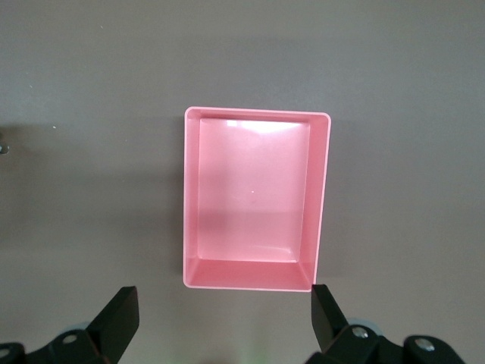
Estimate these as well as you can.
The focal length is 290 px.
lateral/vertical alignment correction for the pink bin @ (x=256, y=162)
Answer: I'd say 4.0 cm to the right and 5.1 cm up.
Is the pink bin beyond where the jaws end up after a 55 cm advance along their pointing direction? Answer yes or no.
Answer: no
